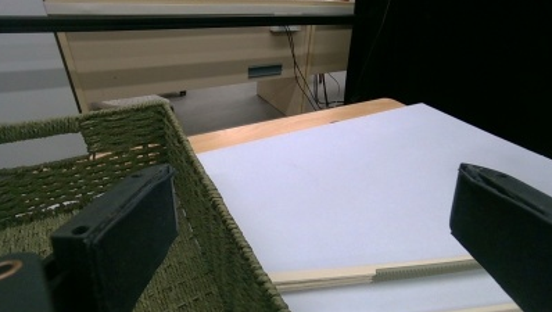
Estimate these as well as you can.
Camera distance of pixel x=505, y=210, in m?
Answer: The distance between the lens and pixel x=505, y=210 is 0.07 metres.
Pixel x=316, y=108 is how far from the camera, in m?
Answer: Looking through the camera, pixel x=316, y=108 is about 2.04 metres away.
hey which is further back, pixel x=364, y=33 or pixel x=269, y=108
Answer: Seen from the camera, of pixel x=364, y=33 and pixel x=269, y=108 the further one is pixel x=269, y=108.
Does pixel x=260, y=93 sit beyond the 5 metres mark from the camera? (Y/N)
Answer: N
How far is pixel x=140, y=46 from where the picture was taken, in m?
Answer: Pixel x=140, y=46 appears at a camera distance of 1.30 metres.
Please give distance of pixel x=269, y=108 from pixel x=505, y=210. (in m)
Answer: From pixel x=269, y=108 to pixel x=505, y=210 it is 2.08 metres.
